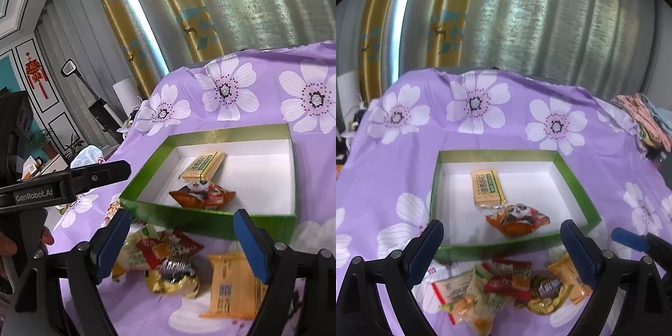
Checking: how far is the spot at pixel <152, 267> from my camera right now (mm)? 187 mm
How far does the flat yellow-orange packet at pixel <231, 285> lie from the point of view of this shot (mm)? 139 mm
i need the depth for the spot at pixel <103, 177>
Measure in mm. 133 mm
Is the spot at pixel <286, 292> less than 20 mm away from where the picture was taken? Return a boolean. False
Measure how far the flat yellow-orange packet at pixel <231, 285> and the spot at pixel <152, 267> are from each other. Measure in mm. 97 mm
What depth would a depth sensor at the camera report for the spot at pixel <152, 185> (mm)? 355 mm
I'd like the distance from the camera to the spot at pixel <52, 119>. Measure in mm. 1938 mm
